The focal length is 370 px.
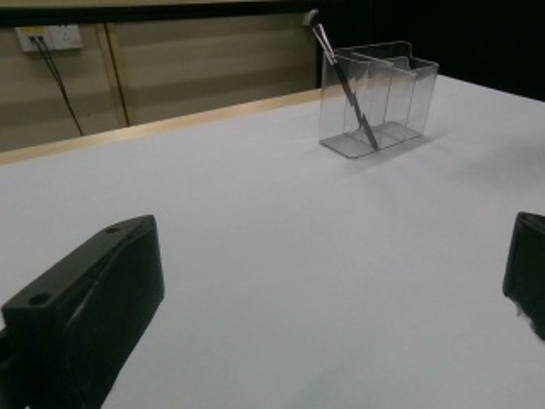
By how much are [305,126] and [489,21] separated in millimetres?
779

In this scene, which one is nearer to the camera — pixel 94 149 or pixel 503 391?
pixel 503 391

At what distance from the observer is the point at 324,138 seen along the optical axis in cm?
41.3

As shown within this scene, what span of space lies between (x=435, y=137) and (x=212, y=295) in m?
0.35

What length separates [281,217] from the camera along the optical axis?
11.93 inches

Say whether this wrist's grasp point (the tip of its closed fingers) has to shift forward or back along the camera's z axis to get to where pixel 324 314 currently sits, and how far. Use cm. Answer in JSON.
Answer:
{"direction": "forward", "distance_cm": 10.6}

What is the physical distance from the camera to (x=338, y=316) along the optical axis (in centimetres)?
21.7

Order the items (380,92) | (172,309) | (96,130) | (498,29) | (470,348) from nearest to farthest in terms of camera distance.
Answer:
(470,348) < (172,309) < (380,92) < (498,29) < (96,130)

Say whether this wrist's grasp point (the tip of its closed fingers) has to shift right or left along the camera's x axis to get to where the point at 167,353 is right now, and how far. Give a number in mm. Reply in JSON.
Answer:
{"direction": "left", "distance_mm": 72}

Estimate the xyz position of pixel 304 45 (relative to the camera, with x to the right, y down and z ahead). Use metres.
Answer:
(0.154, -0.770, 1.777)

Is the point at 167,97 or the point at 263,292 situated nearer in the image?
the point at 263,292

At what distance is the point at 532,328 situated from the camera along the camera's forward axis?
8.06 inches

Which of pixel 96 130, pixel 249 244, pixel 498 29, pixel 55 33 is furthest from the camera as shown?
pixel 96 130

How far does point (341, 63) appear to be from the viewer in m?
0.36

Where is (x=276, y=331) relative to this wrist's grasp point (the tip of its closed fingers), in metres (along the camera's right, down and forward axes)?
(-0.014, 0.064, 0.097)

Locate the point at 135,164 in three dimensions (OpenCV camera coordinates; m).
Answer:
(-0.138, -0.040, 0.382)

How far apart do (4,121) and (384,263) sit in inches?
55.45

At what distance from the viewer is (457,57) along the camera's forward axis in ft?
3.36

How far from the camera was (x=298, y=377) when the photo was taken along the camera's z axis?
18.5cm

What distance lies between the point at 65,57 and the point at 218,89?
583mm

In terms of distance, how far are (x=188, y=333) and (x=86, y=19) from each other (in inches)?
39.04

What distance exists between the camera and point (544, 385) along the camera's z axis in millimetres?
176

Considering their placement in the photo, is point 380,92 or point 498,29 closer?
point 380,92

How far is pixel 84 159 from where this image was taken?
0.39m

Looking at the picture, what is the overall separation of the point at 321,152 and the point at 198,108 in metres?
1.32

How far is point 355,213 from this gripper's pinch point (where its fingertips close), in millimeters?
201

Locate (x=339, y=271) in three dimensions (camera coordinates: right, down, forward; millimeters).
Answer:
(46, 46, 248)
